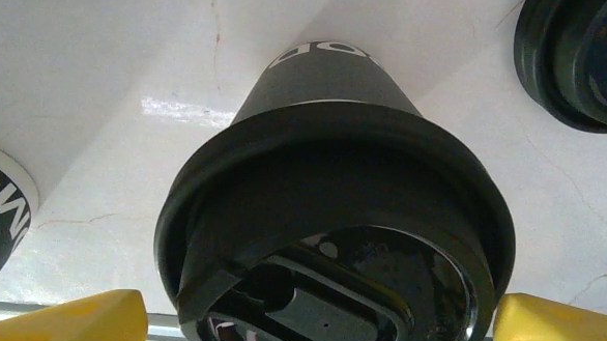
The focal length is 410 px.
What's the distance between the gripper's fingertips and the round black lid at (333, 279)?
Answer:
It's 17 mm.
